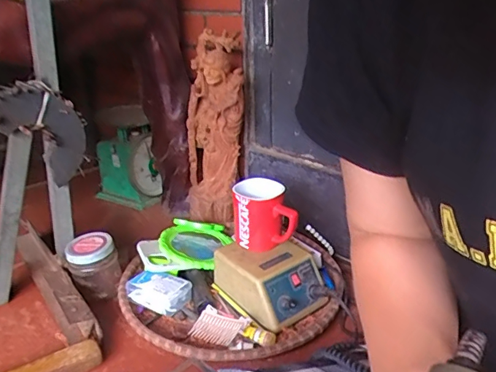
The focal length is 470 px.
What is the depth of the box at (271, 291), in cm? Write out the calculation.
Endpoints: (214, 281), (323, 281)
Real span ≈ 16.4 cm
Apparent span = 323 − 214 = 109 px
Distance from the camera = focal length × real span ÷ apparent span = 470 × 16.4 ÷ 109 = 70.7 cm
